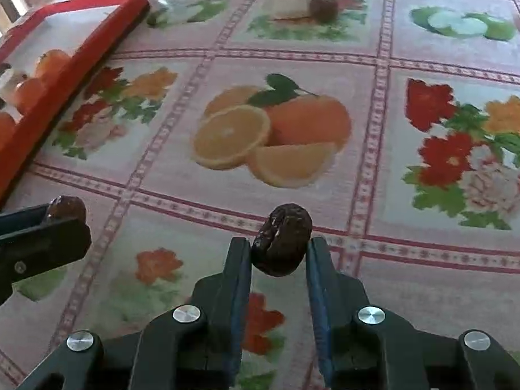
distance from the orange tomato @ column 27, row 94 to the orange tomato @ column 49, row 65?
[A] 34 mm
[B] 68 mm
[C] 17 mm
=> [A]
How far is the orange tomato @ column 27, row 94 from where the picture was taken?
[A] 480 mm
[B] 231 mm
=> [B]
